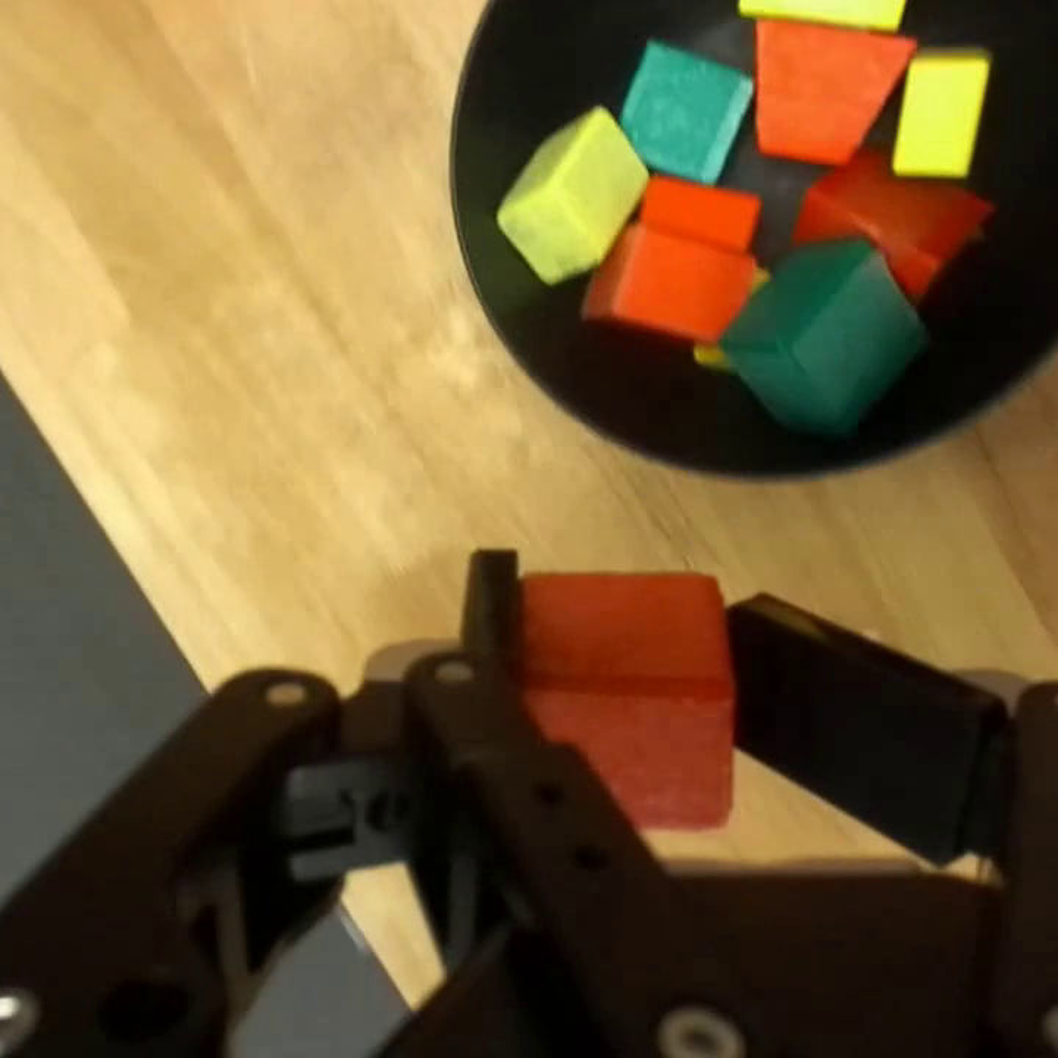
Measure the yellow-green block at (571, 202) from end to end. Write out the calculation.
Physical span ≈ 4.3 cm
Edge pixels: (516, 246), (635, 153)
Apparent span = √((635 - 516)² + (246 - 153)²) = 151 px
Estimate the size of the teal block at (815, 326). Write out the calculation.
Physical span ≈ 4.4 cm
Edge pixels: (767, 284), (887, 388)
Apparent span = √((887 - 767)² + (388 - 284)²) = 159 px
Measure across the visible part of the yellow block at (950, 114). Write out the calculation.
Physical span ≈ 2.0 cm
Edge pixels: (902, 107), (978, 119)
Apparent span = √((978 - 902)² + (119 - 107)²) = 77 px
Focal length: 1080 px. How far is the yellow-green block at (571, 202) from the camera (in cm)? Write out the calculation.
Depth = focal length · physical span / apparent span = 1080 · 4.3 / 151 = 30.8 cm
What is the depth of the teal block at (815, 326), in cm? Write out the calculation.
Depth = focal length · physical span / apparent span = 1080 · 4.4 / 159 = 29.9 cm
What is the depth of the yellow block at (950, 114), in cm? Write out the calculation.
Depth = focal length · physical span / apparent span = 1080 · 2.0 / 77 = 28.1 cm
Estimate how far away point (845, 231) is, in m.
0.296
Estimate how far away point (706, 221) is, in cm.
31.2
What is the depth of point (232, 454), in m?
0.429
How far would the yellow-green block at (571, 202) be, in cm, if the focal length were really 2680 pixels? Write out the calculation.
Depth = focal length · physical span / apparent span = 2680 · 4.3 / 151 = 76.3 cm
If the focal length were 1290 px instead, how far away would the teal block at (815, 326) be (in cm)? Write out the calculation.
Depth = focal length · physical span / apparent span = 1290 · 4.4 / 159 = 35.7 cm
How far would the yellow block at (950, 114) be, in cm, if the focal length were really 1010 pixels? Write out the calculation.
Depth = focal length · physical span / apparent span = 1010 · 2.0 / 77 = 26.2 cm
